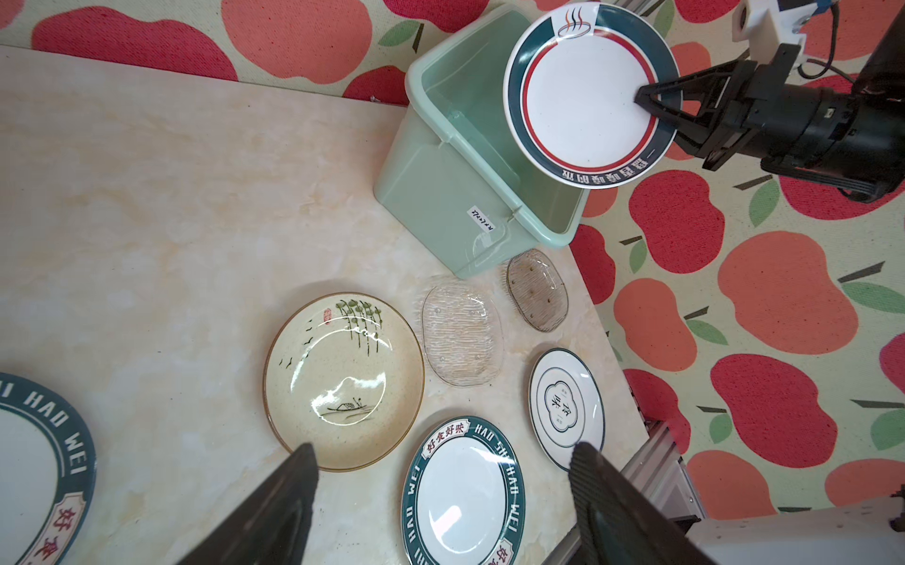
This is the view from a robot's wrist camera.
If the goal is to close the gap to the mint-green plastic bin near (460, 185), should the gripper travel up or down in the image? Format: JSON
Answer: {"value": "up"}
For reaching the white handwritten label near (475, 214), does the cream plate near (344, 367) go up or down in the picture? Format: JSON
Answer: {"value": "up"}
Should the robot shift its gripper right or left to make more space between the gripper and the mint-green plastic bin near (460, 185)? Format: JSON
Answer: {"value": "left"}
